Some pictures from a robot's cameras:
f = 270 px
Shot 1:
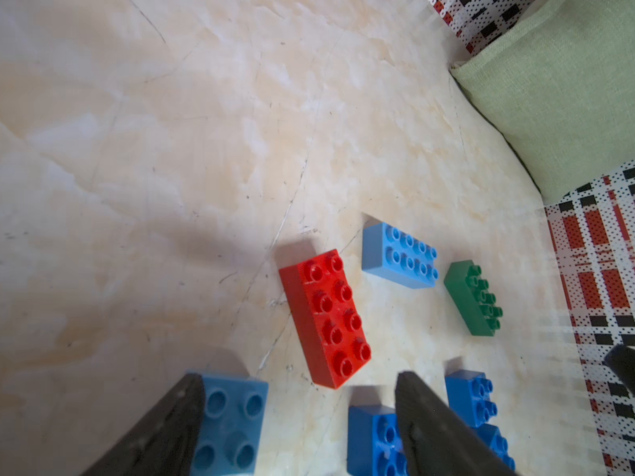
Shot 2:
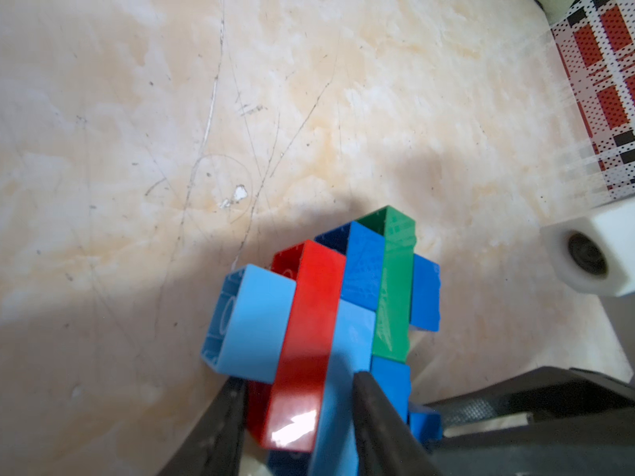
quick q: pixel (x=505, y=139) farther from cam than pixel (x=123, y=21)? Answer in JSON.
{"answer": true}
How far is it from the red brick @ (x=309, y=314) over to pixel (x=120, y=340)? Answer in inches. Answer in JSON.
{"answer_in": 2.6}
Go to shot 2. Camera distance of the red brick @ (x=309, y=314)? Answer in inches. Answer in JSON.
{"answer_in": 3.7}
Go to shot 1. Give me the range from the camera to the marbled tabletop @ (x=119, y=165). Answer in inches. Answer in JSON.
{"answer_in": 4.4}
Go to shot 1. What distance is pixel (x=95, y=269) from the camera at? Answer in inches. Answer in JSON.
{"answer_in": 3.9}
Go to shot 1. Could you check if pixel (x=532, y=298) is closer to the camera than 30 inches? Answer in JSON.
{"answer": true}
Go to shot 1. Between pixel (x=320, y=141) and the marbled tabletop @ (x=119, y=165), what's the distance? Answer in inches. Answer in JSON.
{"answer_in": 5.2}
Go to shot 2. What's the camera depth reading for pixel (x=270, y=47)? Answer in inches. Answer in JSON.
{"answer_in": 5.9}
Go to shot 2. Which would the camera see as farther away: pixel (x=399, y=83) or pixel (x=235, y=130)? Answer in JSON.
{"answer": "pixel (x=399, y=83)"}
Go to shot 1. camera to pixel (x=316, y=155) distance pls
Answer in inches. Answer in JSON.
{"answer_in": 7.7}
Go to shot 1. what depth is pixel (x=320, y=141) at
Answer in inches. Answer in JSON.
{"answer_in": 7.9}
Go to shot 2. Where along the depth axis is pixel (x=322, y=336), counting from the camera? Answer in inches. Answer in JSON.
{"answer_in": 3.7}
